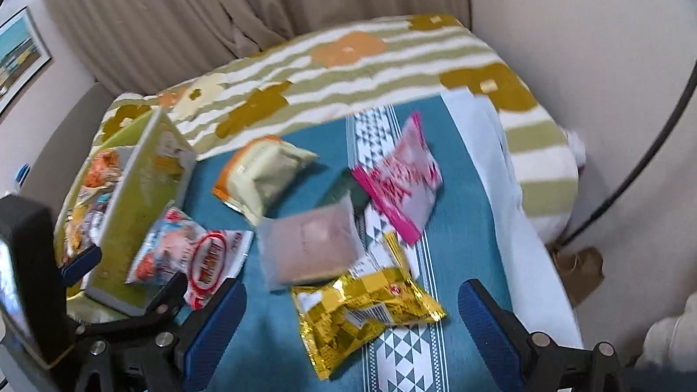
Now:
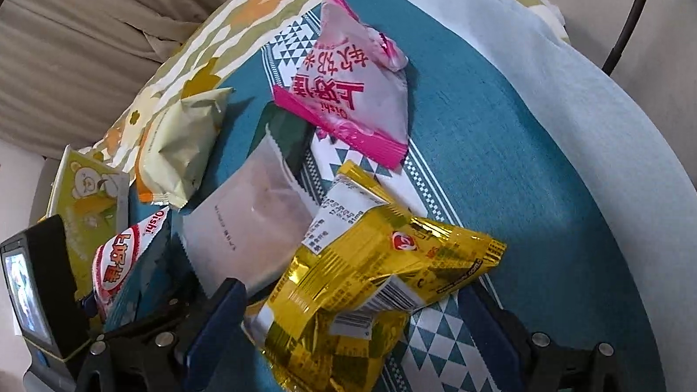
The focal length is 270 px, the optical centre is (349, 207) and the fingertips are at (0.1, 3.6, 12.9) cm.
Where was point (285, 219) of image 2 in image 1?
[343, 250]
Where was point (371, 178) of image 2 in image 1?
[397, 247]
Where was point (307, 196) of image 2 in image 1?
[359, 242]
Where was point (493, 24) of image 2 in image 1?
[498, 181]
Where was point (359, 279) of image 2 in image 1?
[368, 298]
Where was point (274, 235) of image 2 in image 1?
[334, 256]
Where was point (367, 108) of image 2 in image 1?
[408, 207]
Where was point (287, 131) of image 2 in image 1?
[354, 197]
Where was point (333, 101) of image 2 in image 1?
[391, 192]
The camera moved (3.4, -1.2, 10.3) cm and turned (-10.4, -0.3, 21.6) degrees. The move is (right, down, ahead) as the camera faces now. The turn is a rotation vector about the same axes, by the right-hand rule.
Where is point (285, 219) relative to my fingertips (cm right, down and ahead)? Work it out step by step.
Match in image 1: (343, 250)
Lens distortion: small
With the camera's turn undone = (343, 250) rotated by (10.4, 0.3, -21.6) degrees = (351, 201)
Parallax in x = 351 - 285 = 66 px
Pixels from centre = 351 - 349 = 2 px
Depth = (focal length * move right - pixels from centre * move ahead) / parallax = (270 * 3.4 - 2 * 10.3) / 66 = (918 - 20.6) / 66 = 897.4 / 66 = 13.6 cm
Right of the camera = (x - centre x) * depth / focal length = (285 - 349) * 13.6 / 270 = -3.2 cm
Down from the camera = (y - centre y) * depth / focal length = (219 - 207) * 13.6 / 270 = 0.6 cm
Offset = (right, down, depth) - fingertips = (-3.2, 0.6, 13.6) - (0.1, 3.6, 12.9) = (-3.3, -3.0, 0.7) cm
Would closing now pinch that exact spot? no
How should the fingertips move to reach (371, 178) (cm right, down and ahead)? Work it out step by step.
Match in image 1: (397, 247)
Lens distortion: small
With the camera's turn undone = (397, 247) rotated by (10.4, 0.3, -21.6) degrees = (400, 178)
Parallax in x = 400 - 371 = 29 px
Pixels from centre = 400 - 349 = 51 px
Depth = (focal length * move right - pixels from centre * move ahead) / parallax = (270 * 3.4 - 51 * 10.3) / 29 = (918 - 525.3) / 29 = 392.7 / 29 = 13.5 cm
Right of the camera = (x - centre x) * depth / focal length = (371 - 349) * 13.5 / 270 = 1.1 cm
Down from the camera = (y - centre y) * depth / focal length = (178 - 207) * 13.5 / 270 = -1.4 cm
Offset = (right, down, depth) - fingertips = (1.1, -1.4, 13.5) - (0.1, 3.6, 12.9) = (1.0, -5.0, 0.6) cm
Would closing now pinch that exact spot? no
